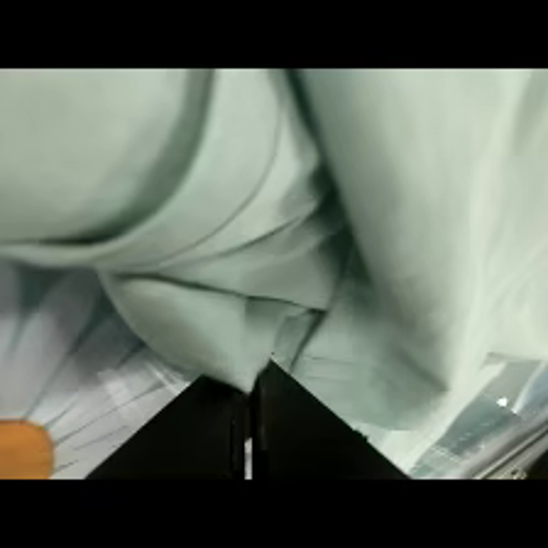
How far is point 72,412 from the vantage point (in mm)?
150

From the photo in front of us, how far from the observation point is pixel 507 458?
517 millimetres

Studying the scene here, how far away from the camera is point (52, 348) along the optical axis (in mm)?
133

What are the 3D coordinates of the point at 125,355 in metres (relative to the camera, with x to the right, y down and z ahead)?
(-0.033, 0.018, 0.148)

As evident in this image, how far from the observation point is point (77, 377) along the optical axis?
0.467 feet

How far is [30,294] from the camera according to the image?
0.12 m

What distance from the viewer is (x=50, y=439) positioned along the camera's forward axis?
14.7cm

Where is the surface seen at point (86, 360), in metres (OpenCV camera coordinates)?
(-0.040, 0.019, 0.141)

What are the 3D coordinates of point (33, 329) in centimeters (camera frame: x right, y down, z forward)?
(-4.8, 1.0, 12.7)

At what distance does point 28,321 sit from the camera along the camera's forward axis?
125 millimetres

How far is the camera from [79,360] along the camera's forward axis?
139mm

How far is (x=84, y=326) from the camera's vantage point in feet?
0.44

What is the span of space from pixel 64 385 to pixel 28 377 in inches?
0.41
